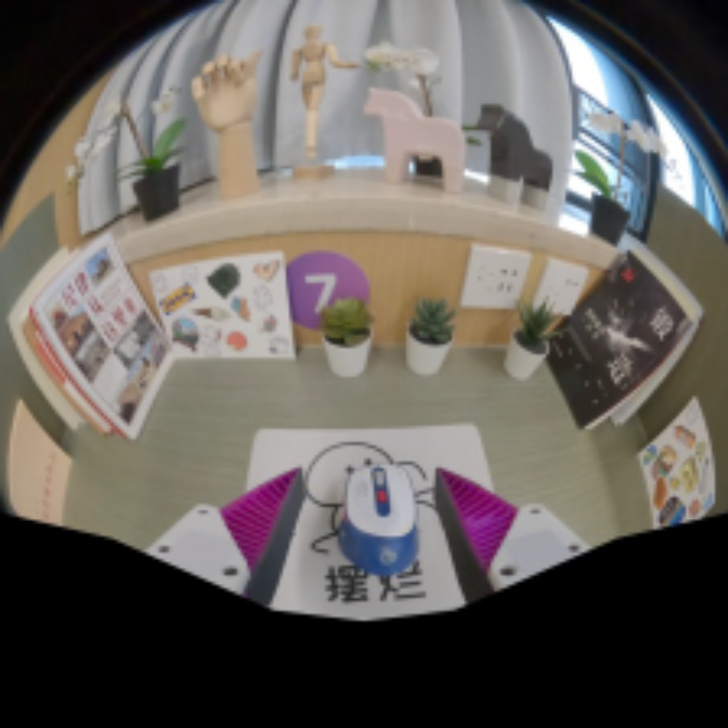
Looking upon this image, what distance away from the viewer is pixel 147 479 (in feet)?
0.805

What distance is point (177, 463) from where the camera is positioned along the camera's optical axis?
0.268 metres

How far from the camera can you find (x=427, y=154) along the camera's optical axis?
0.282m

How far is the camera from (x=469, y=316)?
37.6 cm

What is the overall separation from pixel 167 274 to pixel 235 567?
0.378m

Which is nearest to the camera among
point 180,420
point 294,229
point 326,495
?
point 326,495

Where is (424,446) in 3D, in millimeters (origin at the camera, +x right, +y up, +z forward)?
(65, -91, 297)

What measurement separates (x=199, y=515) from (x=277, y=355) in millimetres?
312

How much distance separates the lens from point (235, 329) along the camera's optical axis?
36.2 cm

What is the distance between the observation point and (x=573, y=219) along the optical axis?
360 millimetres

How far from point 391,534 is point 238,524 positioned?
0.142 metres

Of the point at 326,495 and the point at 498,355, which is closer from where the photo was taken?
the point at 326,495

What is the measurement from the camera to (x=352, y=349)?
12.89 inches

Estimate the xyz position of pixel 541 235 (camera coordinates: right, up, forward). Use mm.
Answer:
(223, 161, 281)

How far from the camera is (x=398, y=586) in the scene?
19.3 cm

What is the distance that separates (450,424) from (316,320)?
8.49 inches

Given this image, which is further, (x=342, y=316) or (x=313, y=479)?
(x=342, y=316)

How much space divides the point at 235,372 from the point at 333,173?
1.141ft

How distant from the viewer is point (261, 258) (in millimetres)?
304

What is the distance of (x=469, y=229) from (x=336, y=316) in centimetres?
18.6

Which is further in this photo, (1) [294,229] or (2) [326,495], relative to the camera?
(1) [294,229]

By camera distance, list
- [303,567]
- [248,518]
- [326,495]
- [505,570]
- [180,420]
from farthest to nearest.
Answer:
1. [180,420]
2. [326,495]
3. [303,567]
4. [248,518]
5. [505,570]

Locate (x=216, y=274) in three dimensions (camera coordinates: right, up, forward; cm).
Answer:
(-18.7, 11.1, 31.2)
